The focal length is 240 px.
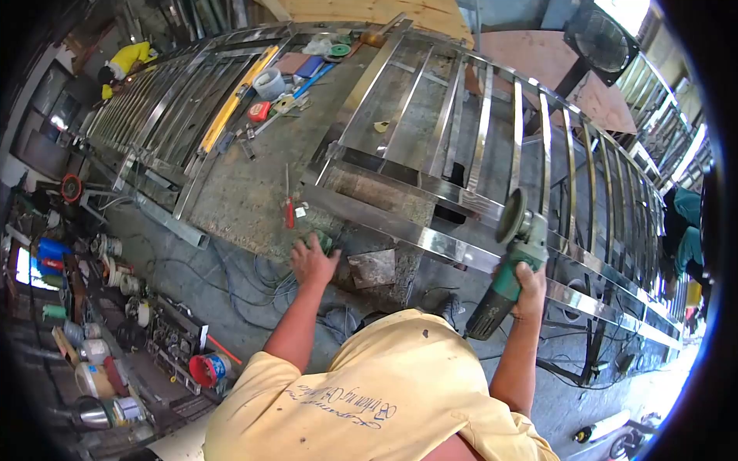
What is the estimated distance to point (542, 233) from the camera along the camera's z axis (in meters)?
0.318

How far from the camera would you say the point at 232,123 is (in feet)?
2.402

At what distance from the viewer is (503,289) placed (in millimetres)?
363

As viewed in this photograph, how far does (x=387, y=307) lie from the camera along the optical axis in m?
0.586

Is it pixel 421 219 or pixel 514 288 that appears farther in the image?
pixel 421 219

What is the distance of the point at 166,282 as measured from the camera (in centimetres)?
125.1

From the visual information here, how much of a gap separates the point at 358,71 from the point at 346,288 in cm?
77.0

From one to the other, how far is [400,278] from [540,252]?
0.363m

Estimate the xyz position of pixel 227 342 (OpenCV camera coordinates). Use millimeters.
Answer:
(-840, 692, 1136)

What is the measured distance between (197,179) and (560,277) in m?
1.926

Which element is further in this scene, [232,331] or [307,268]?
[232,331]

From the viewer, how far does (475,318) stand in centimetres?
40.1

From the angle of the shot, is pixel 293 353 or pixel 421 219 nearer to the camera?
pixel 293 353

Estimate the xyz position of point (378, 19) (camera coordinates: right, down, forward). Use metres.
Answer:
(0.093, -1.491, 1.201)

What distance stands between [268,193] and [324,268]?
313 mm

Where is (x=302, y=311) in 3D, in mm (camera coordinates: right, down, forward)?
(-129, 161, 439)

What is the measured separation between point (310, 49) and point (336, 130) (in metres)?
0.543

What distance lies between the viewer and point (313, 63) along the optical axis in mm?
752

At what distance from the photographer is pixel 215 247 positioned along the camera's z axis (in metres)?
1.304

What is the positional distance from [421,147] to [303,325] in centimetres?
57.3

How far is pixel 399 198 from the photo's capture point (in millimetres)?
652

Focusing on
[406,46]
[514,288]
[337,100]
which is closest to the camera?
[514,288]

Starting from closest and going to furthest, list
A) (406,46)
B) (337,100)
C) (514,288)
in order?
1. (514,288)
2. (337,100)
3. (406,46)
